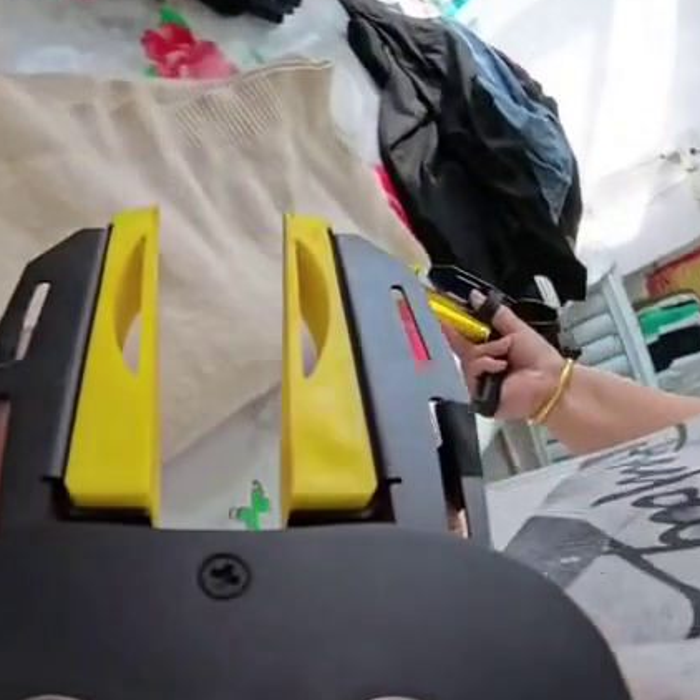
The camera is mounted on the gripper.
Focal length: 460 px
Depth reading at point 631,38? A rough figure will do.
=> It's about 70 inches away.
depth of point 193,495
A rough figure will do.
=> Depth: 12 inches.
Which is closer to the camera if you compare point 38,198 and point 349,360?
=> It's point 349,360.
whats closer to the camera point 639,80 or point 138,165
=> Point 138,165 is closer to the camera.
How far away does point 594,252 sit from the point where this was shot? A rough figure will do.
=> 89 inches.
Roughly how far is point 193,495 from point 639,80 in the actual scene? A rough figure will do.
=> Roughly 100 inches in a straight line.
